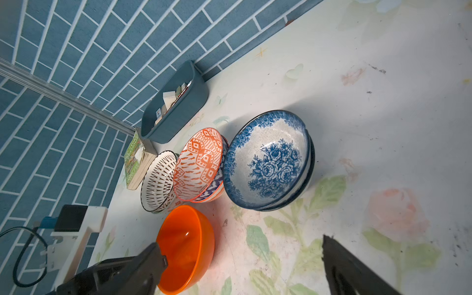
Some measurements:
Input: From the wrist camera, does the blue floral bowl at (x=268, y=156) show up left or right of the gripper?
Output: right
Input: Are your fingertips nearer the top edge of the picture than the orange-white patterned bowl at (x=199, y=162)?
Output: no
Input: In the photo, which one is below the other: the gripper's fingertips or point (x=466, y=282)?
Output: point (x=466, y=282)
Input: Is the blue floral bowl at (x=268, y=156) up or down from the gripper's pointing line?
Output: down
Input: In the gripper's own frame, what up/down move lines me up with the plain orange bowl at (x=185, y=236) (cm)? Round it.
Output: down by 17
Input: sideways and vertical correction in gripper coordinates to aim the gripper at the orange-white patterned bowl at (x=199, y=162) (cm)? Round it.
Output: left by 8, down by 7
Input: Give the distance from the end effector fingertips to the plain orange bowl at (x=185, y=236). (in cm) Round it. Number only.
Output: 23
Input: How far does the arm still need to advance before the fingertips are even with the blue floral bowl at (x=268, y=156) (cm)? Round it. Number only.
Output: 16
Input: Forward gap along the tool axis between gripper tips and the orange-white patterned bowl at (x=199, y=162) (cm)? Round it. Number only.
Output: 22
